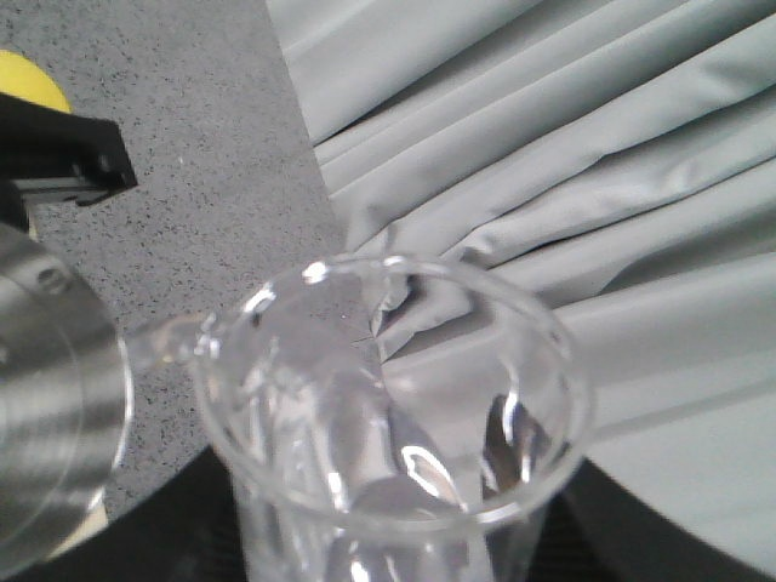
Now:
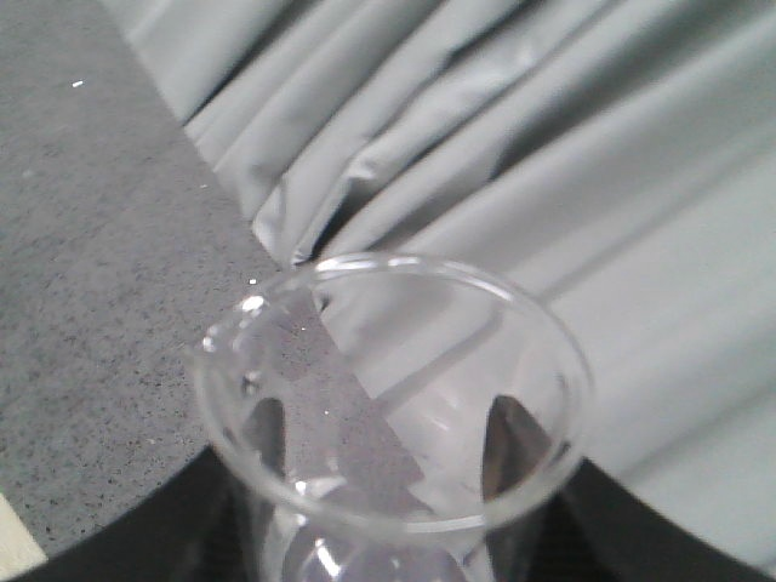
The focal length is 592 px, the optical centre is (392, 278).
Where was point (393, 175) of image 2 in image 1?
[510, 256]
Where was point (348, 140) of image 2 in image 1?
[474, 209]
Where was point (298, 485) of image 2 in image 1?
moved
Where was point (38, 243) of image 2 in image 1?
[175, 232]
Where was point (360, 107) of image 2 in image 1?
[496, 182]
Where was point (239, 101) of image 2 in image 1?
[375, 140]
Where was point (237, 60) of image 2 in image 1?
[383, 101]
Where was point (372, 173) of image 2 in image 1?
[490, 249]
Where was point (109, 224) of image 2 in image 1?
[235, 228]
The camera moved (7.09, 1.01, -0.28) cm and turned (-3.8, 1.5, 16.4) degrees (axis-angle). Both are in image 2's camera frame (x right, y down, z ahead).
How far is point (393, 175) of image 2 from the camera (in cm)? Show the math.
Match in image 1: (510, 256)
Lens distortion: small
Corrected for the turn = (510, 256) rotated by (3.8, -1.5, -16.4) degrees = (478, 187)
Disparity in x = 478 - 393 = 85 px
Pixels from centre = 478 - 392 = 86 px
Depth = (focal length * move right - pixels from centre * move ahead) / disparity = (592 * 7.09 - 86 * (-0.28)) / 85 = (4197.28 - (-24.08)) / 85 = 4221.36 / 85 = 49.7 cm
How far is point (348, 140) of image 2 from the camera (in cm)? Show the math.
Match in image 1: (474, 209)
Lens distortion: small
Corrected for the turn = (474, 209) rotated by (3.8, -1.5, -16.4) degrees = (431, 151)
Disparity in x = 431 - 348 = 83 px
Pixels from centre = 431 - 392 = 39 px
Depth = (focal length * move right - pixels from centre * move ahead) / disparity = (592 * 7.09 - 39 * (-0.28)) / 83 = (4197.28 - (-10.92)) / 83 = 4208.2 / 83 = 50.7 cm
